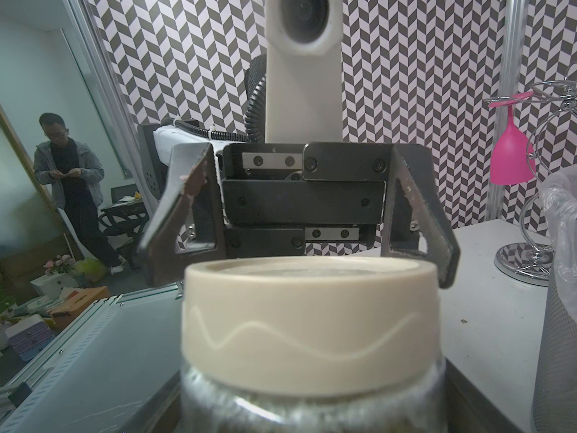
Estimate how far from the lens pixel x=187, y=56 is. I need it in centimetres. Approximately 57.8 centimetres.
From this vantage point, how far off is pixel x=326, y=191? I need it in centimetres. Approximately 14.8 centimetres.
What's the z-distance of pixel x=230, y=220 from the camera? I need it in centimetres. Approximately 15.7 centimetres.
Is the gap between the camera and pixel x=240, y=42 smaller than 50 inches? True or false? True.
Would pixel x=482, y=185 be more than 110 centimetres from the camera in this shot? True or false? False.
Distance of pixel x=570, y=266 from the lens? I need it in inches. Approximately 6.3 inches.
